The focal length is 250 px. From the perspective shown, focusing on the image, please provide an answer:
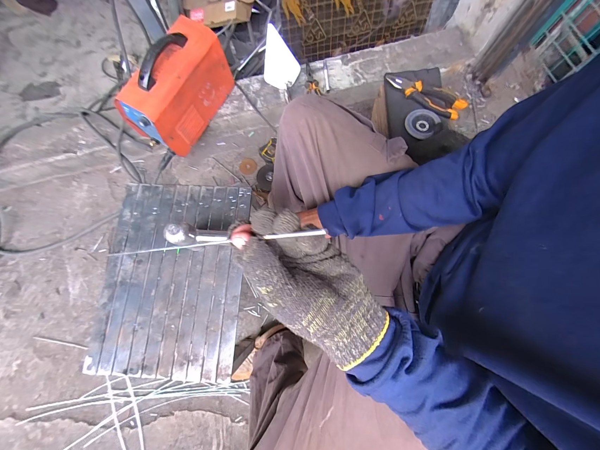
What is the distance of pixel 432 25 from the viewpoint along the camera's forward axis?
97.7 cm

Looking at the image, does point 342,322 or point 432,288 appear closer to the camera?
point 342,322

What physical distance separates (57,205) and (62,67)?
997mm

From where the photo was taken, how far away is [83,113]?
86.5cm

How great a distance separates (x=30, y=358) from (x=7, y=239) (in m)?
0.42

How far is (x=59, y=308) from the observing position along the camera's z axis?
2.757ft

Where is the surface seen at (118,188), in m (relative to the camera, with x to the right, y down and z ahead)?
(-0.667, -0.132, 0.930)

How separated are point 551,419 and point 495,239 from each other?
0.524 feet

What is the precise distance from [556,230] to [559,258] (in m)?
0.02

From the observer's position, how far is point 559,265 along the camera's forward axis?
197 millimetres

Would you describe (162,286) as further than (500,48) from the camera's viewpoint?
No

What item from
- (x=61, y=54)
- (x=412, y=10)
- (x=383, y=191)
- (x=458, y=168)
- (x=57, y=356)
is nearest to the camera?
(x=458, y=168)

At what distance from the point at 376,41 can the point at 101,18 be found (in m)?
1.54

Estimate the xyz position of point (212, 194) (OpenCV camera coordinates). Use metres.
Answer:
(-0.171, -0.059, 0.497)

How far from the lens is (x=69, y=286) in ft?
2.80

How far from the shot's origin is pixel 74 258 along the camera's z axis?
2.860ft

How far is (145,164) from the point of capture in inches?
37.15

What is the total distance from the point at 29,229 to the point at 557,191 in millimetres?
1367

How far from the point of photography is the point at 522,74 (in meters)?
0.90

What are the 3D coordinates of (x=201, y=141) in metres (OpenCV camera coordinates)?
(-0.365, -0.313, 0.945)

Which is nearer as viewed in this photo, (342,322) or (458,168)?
(342,322)

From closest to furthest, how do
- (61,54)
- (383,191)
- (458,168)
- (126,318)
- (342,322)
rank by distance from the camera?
(342,322) < (458,168) < (383,191) < (126,318) < (61,54)

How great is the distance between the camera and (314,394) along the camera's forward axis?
368 mm
